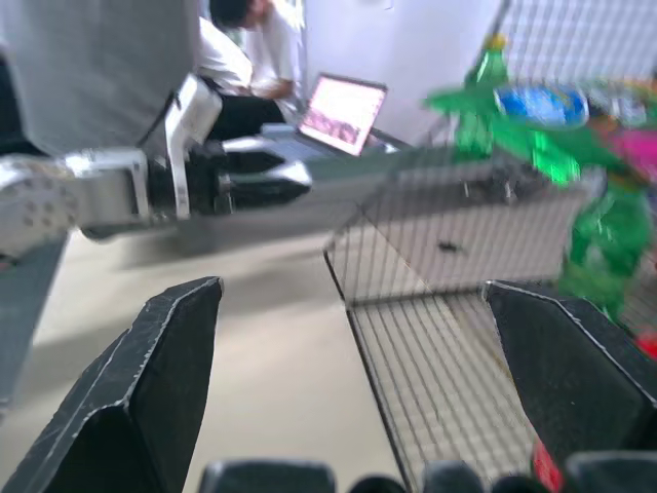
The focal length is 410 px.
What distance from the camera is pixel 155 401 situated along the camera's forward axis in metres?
0.062

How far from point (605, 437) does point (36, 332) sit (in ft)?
1.444

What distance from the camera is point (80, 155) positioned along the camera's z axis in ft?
1.100

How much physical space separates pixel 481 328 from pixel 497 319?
300 millimetres

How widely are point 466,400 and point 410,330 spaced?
81 millimetres

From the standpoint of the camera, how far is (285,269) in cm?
45.2

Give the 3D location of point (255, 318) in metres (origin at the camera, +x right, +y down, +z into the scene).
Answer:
(-0.066, 0.067, 0.387)

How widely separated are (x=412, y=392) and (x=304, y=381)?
8.7cm

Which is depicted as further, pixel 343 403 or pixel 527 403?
pixel 343 403

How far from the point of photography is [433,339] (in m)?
0.371

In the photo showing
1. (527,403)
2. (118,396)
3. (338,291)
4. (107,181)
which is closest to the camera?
(118,396)

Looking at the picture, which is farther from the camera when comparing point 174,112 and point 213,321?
point 174,112

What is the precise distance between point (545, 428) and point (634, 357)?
24 millimetres

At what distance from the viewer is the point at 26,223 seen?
0.921 ft

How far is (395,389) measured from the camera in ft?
1.071

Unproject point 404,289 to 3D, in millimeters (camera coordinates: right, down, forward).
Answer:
(84, 43, 426)

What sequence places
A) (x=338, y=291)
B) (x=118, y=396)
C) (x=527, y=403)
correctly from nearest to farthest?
(x=118, y=396)
(x=527, y=403)
(x=338, y=291)

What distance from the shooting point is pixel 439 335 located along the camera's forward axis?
374mm

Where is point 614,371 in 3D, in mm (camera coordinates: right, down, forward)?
(44, 19, 62)

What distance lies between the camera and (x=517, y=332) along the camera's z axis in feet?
0.298

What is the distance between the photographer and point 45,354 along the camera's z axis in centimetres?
35.0

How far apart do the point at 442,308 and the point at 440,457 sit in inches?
6.02

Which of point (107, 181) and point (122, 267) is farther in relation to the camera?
point (122, 267)
